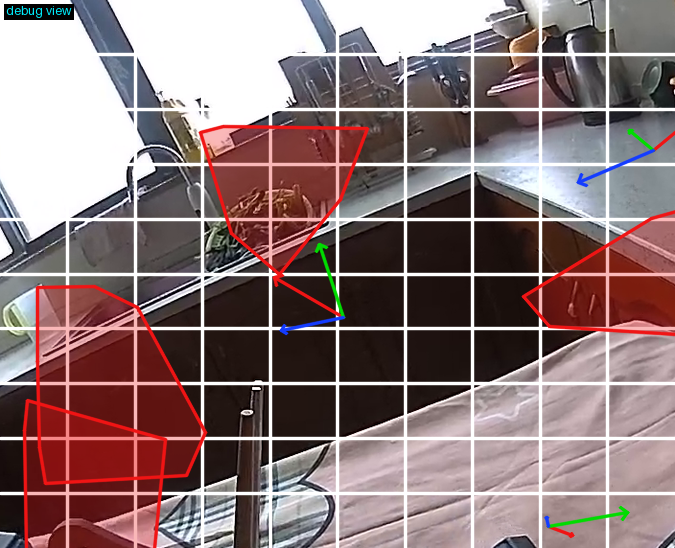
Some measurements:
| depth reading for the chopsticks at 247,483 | 0.6 ft |
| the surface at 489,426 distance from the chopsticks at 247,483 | 1.1 ft |
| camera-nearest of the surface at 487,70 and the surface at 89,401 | the surface at 89,401 |
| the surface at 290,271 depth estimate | 4.2 ft |
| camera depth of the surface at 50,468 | 4.6 ft |
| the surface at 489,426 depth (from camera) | 1.5 ft |
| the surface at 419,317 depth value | 4.3 ft |
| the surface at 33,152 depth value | 6.3 ft |
